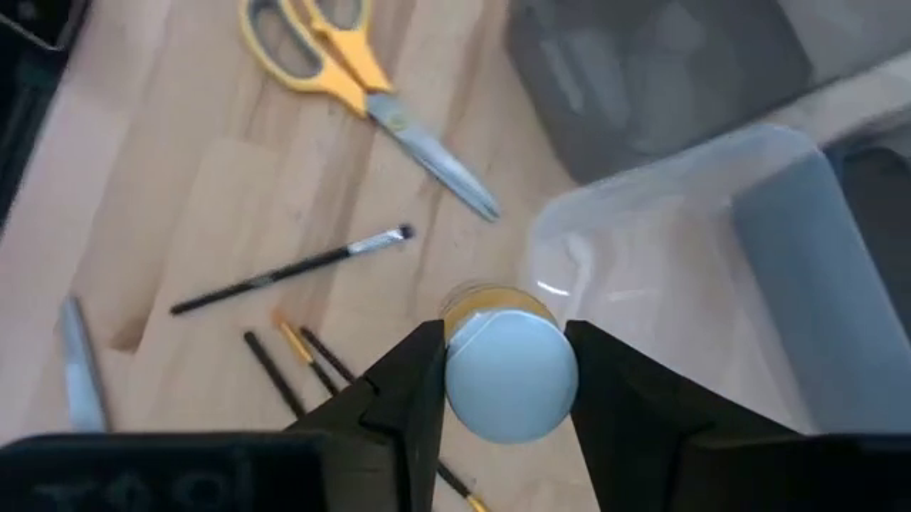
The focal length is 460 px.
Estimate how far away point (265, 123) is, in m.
0.269
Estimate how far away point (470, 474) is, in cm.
25.5
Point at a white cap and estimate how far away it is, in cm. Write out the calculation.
Location: (510, 357)
Edge pixels: (511, 309), (511, 443)
Size in pixels = 443 - 309 = 134 px
True size ≈ 2.6 cm
Depth = focal length · true size / size in pixels = 460 · 2.6 / 134 = 8.9 cm
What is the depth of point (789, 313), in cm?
25.8
